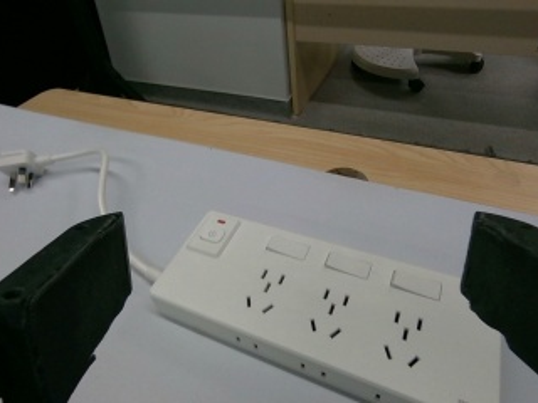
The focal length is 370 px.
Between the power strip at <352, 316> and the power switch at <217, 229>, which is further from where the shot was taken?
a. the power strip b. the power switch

b

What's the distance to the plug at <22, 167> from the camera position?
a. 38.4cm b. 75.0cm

a

